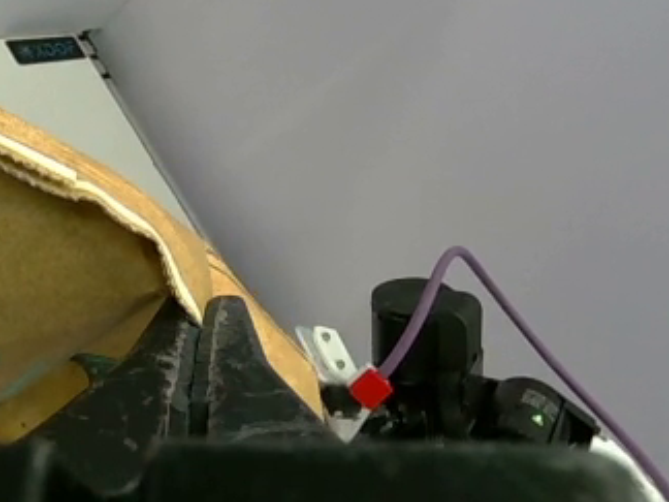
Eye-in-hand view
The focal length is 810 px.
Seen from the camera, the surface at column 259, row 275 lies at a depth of 99.8 centimetres.
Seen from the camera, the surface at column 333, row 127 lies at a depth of 90.3 centimetres.
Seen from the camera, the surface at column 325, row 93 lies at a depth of 89.6 centimetres.
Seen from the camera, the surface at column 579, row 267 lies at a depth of 82.7 centimetres.
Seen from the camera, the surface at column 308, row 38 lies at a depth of 88.6 centimetres.
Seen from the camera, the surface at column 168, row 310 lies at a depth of 13.1 centimetres.
